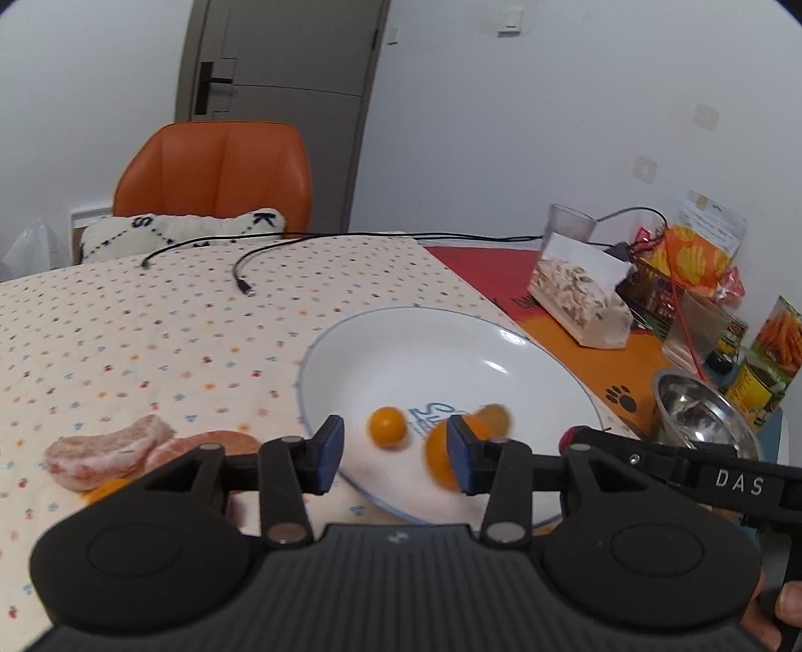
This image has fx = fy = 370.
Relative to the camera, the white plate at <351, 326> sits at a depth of twenty-eight centimetres.
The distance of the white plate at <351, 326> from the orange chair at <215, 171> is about seventy centimetres.
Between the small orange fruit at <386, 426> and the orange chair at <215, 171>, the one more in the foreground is the small orange fruit.
